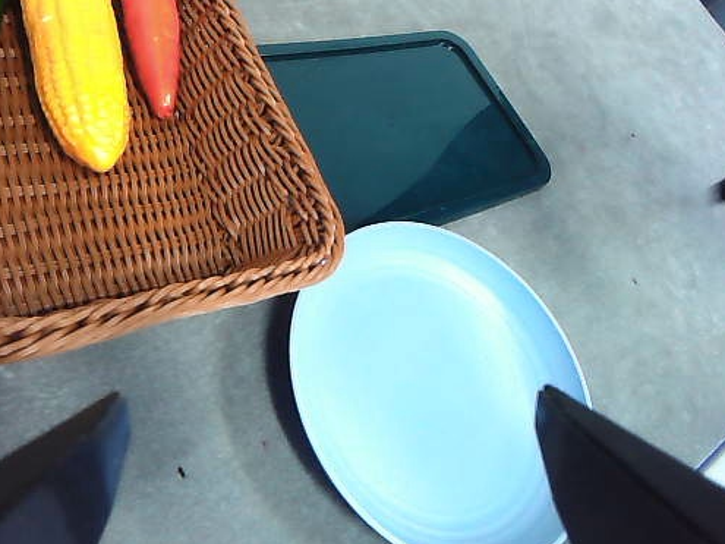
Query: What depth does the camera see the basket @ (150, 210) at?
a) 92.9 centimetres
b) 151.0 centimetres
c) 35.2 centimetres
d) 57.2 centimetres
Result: c) 35.2 centimetres
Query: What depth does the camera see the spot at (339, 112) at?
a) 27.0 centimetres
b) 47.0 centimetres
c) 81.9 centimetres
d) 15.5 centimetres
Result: b) 47.0 centimetres
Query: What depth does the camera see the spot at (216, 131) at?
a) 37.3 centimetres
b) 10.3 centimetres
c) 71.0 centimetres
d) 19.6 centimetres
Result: a) 37.3 centimetres
